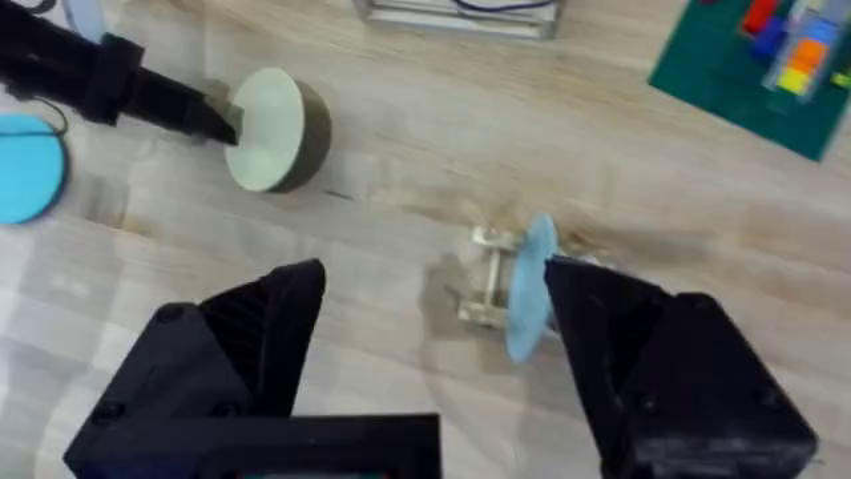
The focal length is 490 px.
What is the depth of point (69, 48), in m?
0.369
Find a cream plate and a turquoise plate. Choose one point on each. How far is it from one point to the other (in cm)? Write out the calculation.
Cream plate: pixel (266, 129), depth: about 45.3 cm
Turquoise plate: pixel (29, 166), depth: about 50.2 cm
Offset across the image: about 26.3 cm
Depth offset = 50.2 - 45.3 = 4.9 cm
Distance = sqrt(offset across the image^2 + depth offset^2) = sqrt(26.3^2 + 4.9^2) = 26.8 cm
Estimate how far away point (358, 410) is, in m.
0.452
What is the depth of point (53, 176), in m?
0.496
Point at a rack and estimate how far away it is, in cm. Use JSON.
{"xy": [495, 286], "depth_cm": 43.9}
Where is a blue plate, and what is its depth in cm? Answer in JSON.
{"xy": [532, 286], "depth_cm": 37.2}
